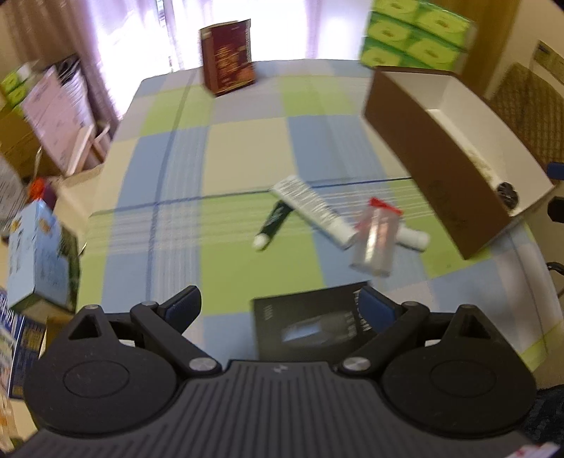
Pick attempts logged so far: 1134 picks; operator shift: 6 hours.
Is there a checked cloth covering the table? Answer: Yes, there is.
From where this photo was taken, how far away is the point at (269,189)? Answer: From where the picture was taken, the point at (269,189) is about 0.382 metres away.
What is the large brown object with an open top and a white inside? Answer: An open box
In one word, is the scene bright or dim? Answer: Bright
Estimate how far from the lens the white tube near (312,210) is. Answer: The z-distance from the camera to the white tube near (312,210) is 0.346 metres.
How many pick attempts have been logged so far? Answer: So far, 1134 picks have been logged.
